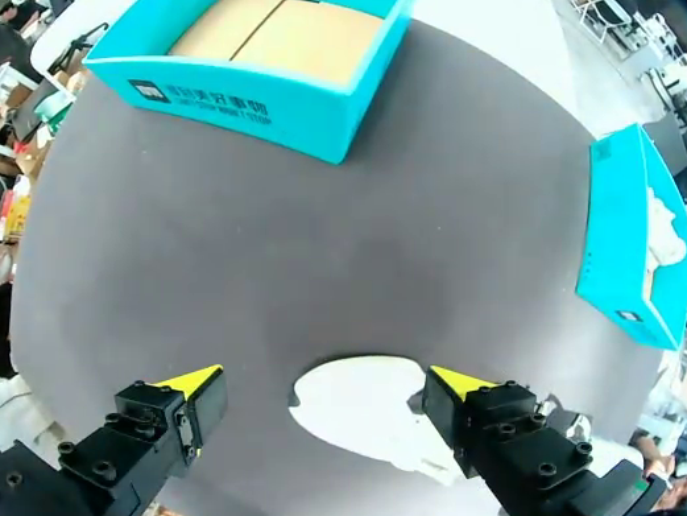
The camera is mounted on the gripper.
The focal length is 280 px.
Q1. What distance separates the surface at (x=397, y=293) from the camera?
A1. 0.31 m.

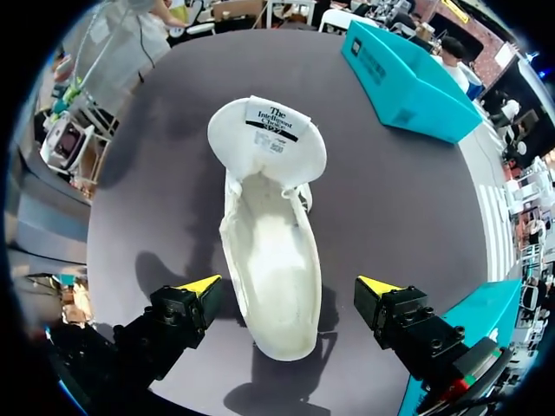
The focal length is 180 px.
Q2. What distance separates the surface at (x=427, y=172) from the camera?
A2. 0.30 m.

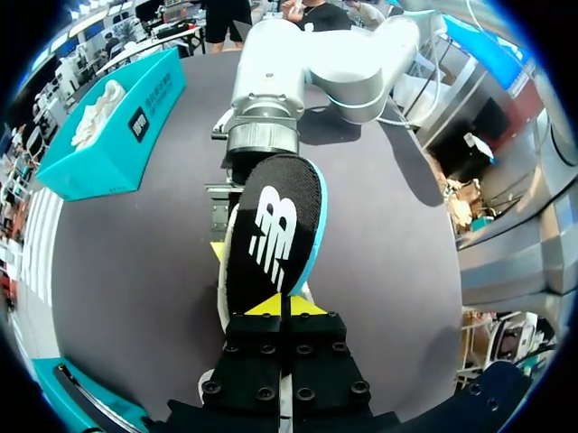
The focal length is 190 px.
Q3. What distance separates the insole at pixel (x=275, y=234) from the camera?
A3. 0.11 m.

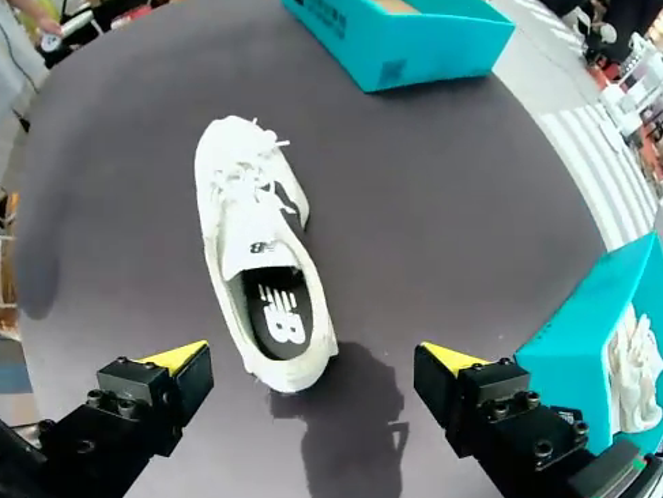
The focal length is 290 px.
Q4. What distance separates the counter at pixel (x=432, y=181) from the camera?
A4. 0.34 m.

